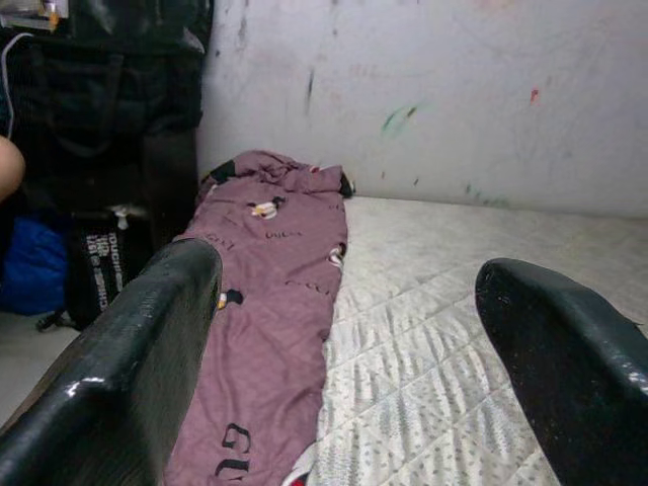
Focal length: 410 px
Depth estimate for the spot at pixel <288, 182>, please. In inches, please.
51.5 inches
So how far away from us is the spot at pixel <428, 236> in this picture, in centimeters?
115.3 centimeters
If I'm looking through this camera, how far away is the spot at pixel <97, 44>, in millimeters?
941 millimeters
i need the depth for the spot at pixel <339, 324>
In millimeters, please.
766 millimeters
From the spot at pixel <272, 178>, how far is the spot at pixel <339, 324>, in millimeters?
680 millimeters
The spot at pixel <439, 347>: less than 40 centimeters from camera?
no
